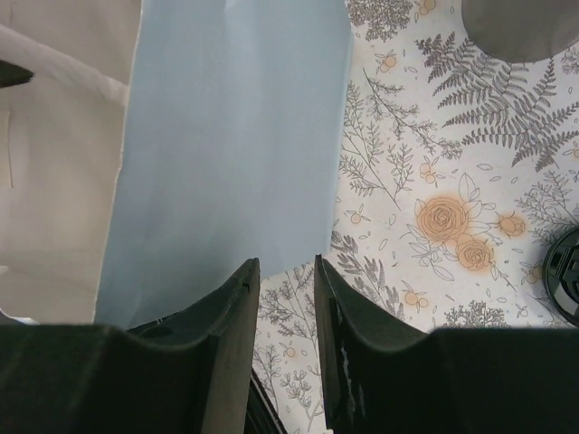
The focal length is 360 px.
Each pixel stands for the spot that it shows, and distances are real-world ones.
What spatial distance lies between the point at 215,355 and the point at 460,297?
1.000 feet

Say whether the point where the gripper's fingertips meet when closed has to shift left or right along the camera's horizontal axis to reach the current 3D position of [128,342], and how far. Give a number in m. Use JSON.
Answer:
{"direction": "left", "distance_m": 0.016}

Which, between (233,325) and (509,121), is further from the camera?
(509,121)

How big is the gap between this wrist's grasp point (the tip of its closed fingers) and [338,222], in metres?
0.200

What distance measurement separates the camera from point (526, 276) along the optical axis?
0.301m

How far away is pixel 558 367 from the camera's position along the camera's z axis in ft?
0.104

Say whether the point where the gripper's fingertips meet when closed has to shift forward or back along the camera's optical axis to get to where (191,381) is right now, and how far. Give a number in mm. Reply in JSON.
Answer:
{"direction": "back", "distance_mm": 97}

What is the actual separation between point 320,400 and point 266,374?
59 millimetres

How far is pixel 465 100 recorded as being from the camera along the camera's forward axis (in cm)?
31.2

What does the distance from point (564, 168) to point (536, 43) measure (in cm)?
10.3

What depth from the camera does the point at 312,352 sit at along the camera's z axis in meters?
0.350

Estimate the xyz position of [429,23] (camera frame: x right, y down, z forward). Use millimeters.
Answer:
(127, -180, 320)

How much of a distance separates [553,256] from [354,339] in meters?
0.297

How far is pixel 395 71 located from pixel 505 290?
0.219 meters

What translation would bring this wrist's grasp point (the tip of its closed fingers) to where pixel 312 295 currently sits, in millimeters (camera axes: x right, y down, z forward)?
(24, 54, 201)

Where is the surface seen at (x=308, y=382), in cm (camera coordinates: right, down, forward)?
(1.8, 16.1, 35.2)

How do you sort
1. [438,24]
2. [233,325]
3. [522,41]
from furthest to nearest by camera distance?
[438,24], [522,41], [233,325]

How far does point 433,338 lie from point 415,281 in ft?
1.019

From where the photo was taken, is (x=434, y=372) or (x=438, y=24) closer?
(x=434, y=372)

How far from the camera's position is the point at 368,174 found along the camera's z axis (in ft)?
1.099

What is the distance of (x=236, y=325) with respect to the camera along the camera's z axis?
0.087 m

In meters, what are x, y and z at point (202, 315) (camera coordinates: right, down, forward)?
(-0.021, 0.023, 0.087)

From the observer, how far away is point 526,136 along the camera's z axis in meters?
0.300

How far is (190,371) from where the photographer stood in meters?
0.050

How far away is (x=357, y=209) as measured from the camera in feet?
1.108

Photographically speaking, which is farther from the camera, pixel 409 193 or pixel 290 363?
pixel 290 363

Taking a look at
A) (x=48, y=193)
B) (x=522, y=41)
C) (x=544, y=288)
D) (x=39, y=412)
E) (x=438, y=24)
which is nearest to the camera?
(x=39, y=412)
